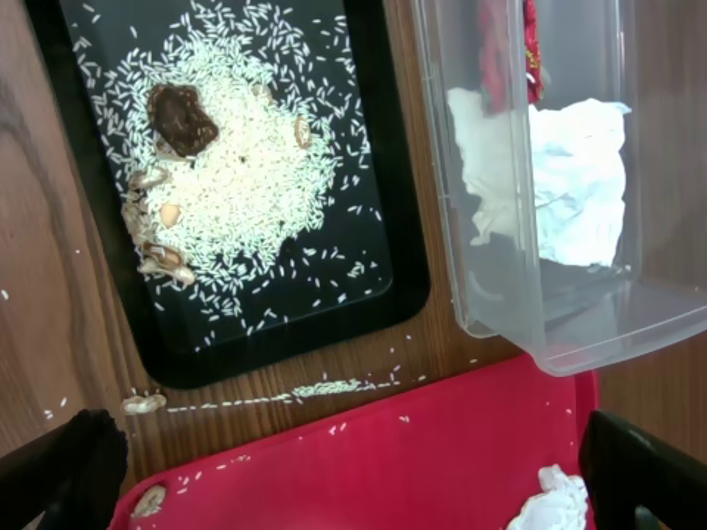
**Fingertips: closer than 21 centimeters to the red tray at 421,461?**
No

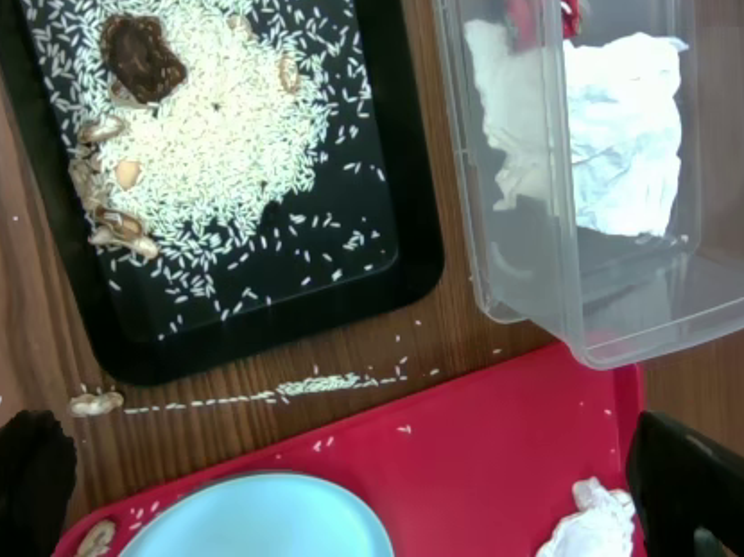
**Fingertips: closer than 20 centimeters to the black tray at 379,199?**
No

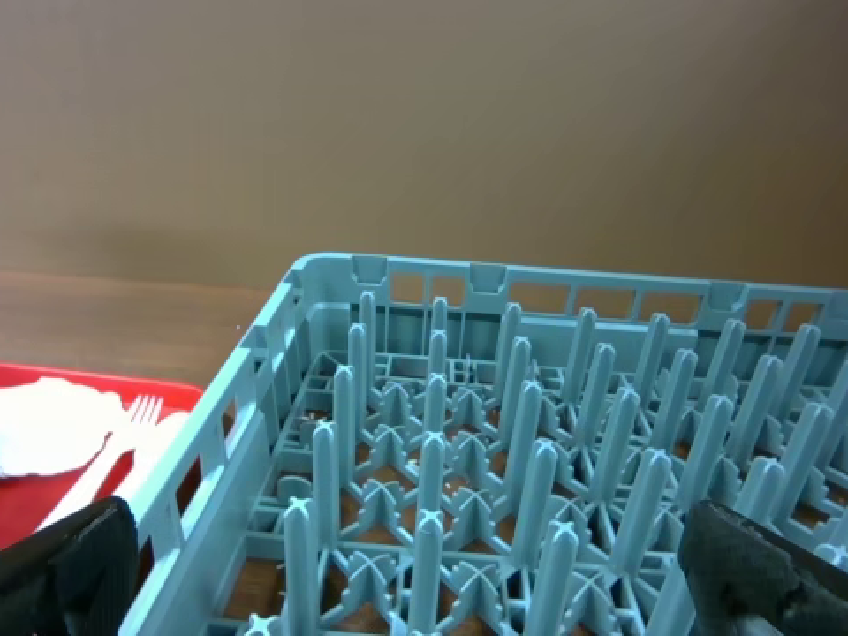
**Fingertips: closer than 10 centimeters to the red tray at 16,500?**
No

